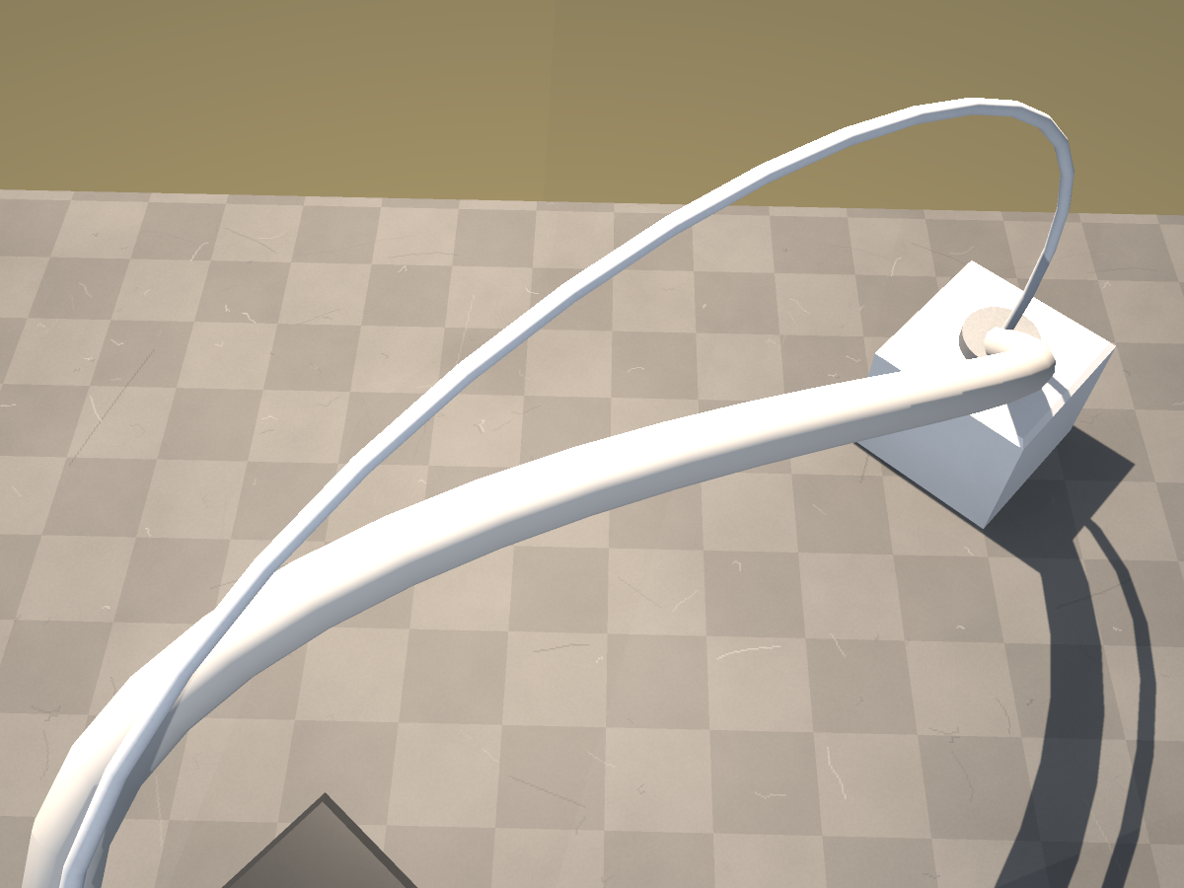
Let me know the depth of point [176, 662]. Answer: approximately 0.181 m
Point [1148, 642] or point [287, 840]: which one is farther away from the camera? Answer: point [1148, 642]
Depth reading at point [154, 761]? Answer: approximately 0.203 m
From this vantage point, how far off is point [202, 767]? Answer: approximately 0.387 m
